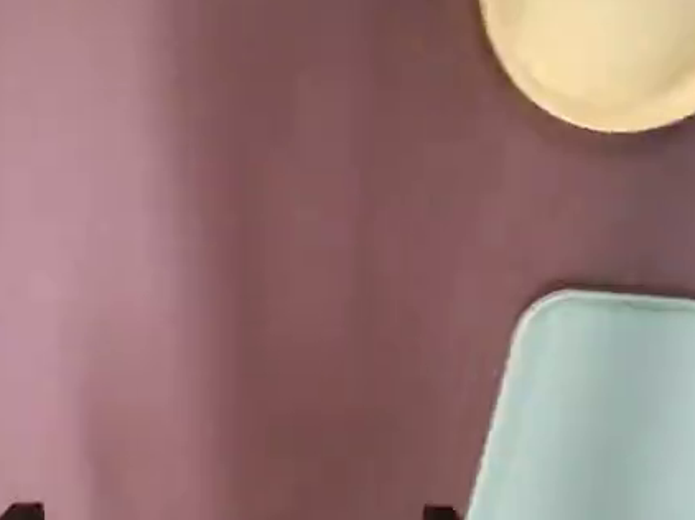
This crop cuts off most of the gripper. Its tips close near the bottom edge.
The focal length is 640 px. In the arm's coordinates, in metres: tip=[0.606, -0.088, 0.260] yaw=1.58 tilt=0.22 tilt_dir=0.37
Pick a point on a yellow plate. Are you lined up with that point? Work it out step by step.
Yellow plate: pixel (628, 12)
Going straight down, the gripper lands at: (231, 254)
Offset right in the picture ≈ 0.229 m
Offset up in the picture ≈ 0.138 m
Picture right, in the arm's axes = (cos(yaw), sin(yaw)) = (cos(1.58), sin(1.58)) = (-0.009, 1.000)
Picture up, in the arm's axes = (-sin(yaw), cos(yaw)) = (-1.000, -0.009)
Move = offset right × picture right + offset up × picture up = 0.229 × (-0.009, 1.000) + 0.138 × (-1.000, -0.009) = (-0.140, 0.228) m
New position = tip + move = (0.606, -0.088) + (-0.140, 0.228) = (0.466, 0.140) m
Length of the move = √((-0.140)² + 0.228²) = 0.268 m
Lined up (within 0.02 m)? 0.268 ≥ 0.02, so no
